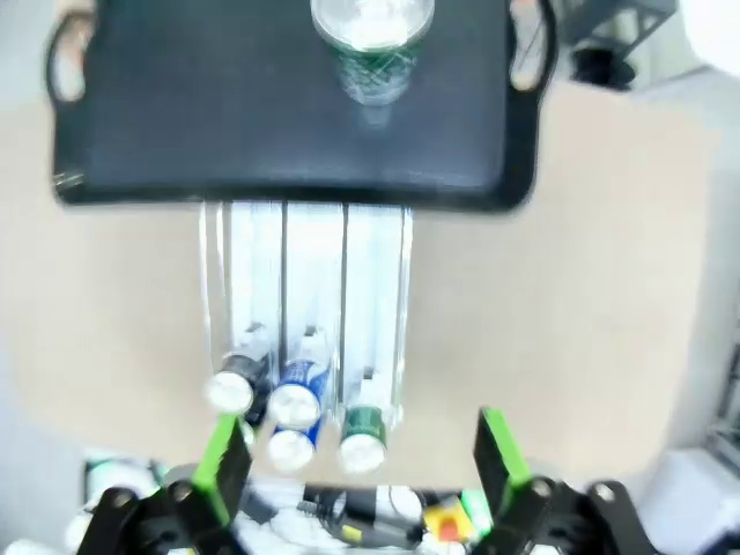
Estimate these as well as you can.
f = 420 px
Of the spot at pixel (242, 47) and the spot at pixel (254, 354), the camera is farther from the spot at pixel (254, 354).
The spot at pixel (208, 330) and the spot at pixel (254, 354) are 10.5 cm apart.
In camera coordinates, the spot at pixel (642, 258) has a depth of 51.4 cm.
